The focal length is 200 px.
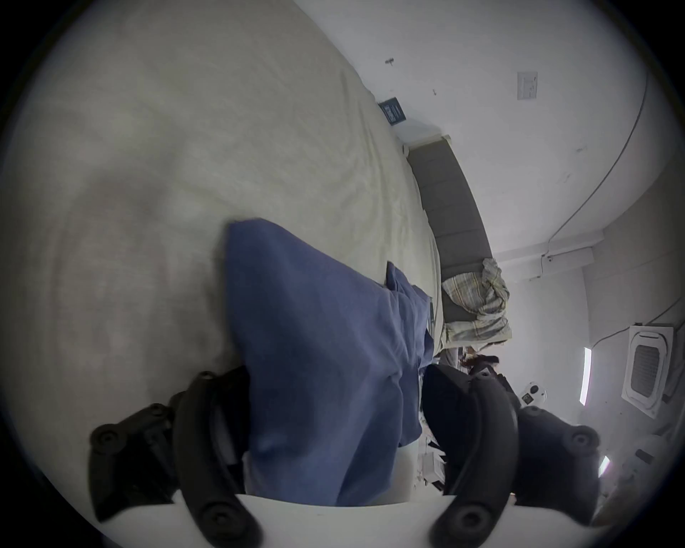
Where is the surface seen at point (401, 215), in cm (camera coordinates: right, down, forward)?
(14.1, -14.3, 46.4)

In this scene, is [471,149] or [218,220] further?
[471,149]

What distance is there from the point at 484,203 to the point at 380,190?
2.193 m

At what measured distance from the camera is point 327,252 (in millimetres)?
167

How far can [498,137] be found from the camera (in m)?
0.925

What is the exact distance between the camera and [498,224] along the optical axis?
2.297 m

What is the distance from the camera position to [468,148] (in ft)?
3.578

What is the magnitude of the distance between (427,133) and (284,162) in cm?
133.0

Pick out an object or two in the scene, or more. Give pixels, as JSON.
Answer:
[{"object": "blue cloth", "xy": [325, 370]}]

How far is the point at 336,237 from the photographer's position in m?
0.184

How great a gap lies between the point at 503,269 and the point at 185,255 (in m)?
5.779

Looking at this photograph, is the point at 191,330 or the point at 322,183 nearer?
the point at 191,330

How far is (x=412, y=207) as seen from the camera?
0.646 meters

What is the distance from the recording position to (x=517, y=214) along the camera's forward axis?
77.16 inches

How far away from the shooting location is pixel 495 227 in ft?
7.855

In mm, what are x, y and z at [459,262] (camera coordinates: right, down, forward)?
(524, -57, 821)

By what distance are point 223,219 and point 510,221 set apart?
128.65 inches

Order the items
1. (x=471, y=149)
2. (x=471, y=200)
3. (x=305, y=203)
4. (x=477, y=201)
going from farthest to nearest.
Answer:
(x=477, y=201)
(x=471, y=149)
(x=471, y=200)
(x=305, y=203)
